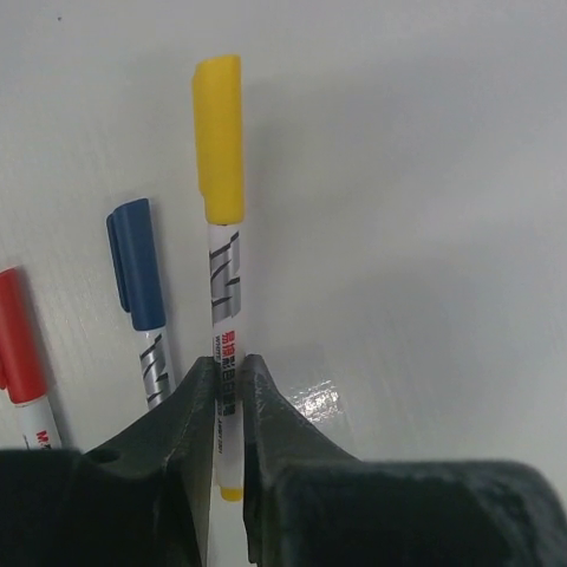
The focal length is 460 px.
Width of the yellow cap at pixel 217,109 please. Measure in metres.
about 0.012 meters
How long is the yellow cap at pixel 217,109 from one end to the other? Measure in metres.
about 0.040 meters
